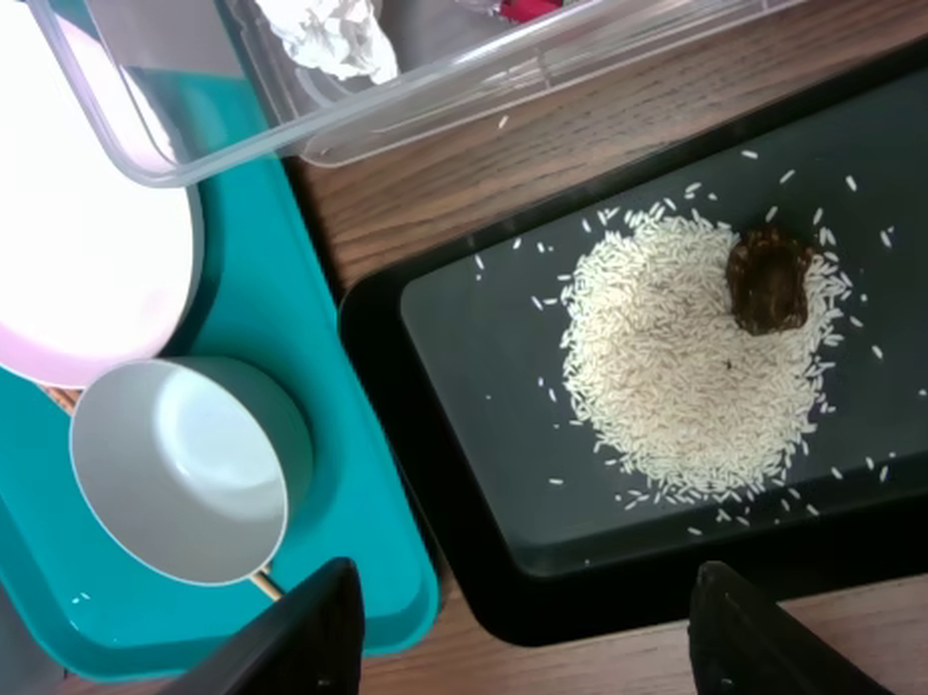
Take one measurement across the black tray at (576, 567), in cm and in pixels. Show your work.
True size ~ 19.1 cm
Edges: (685, 143), (871, 579)
Size in the image = sqrt((871 - 685)**2 + (579 - 143)**2) = 474 px
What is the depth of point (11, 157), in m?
0.329
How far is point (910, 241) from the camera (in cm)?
24.9
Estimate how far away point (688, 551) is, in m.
0.309
